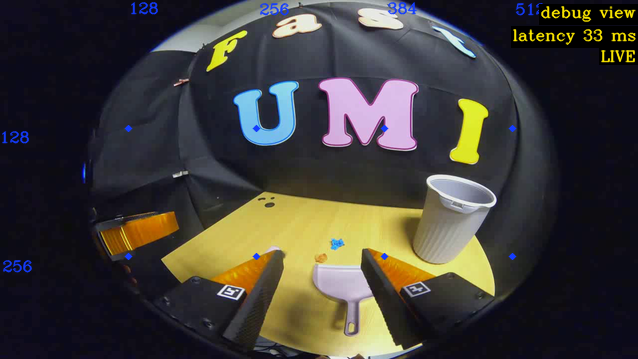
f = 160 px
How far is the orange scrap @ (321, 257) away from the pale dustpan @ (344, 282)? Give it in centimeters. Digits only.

11

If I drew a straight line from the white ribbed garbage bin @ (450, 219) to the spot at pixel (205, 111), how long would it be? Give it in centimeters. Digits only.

115

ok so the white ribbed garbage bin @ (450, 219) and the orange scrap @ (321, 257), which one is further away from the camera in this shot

orange scrap

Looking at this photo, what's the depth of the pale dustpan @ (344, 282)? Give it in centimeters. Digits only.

33

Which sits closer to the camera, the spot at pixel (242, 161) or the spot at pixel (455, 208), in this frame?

spot at pixel (455, 208)

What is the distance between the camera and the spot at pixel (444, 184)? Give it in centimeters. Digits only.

41

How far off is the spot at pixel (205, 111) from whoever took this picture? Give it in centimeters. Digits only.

63

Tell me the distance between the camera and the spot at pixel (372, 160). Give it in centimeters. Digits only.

62

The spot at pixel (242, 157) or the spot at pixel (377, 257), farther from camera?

spot at pixel (242, 157)

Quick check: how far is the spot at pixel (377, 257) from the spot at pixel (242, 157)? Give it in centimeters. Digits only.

85

